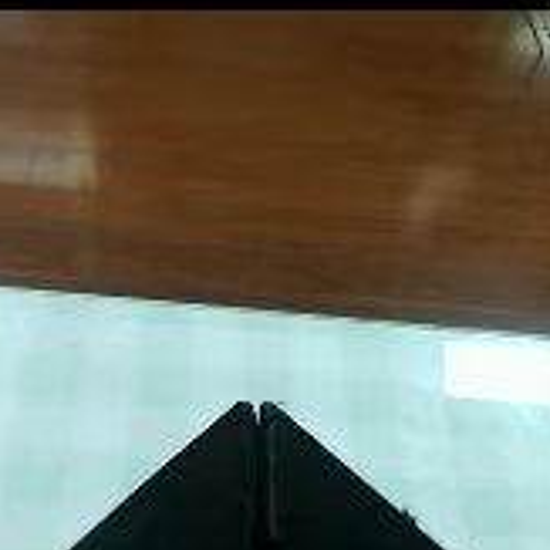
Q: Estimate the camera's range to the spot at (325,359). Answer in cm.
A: 61.6
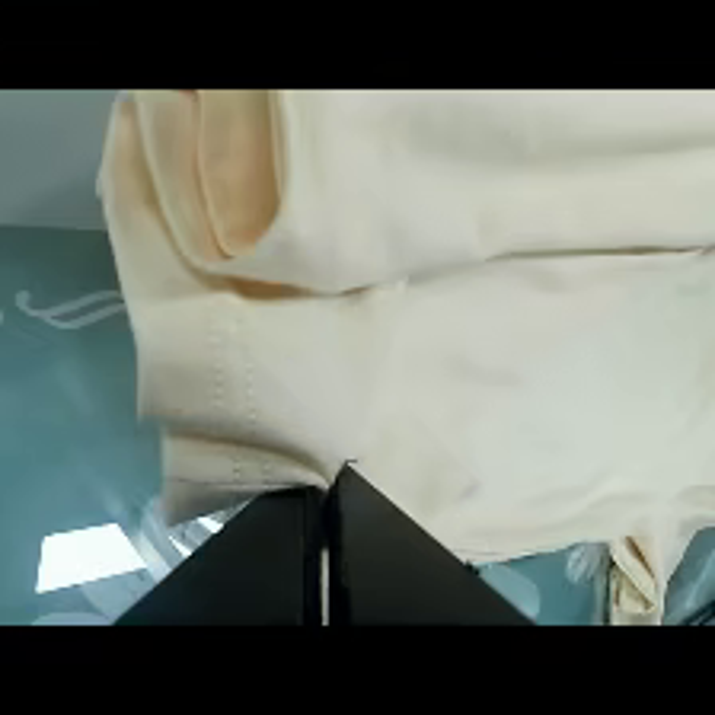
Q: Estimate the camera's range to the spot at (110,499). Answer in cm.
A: 20.0
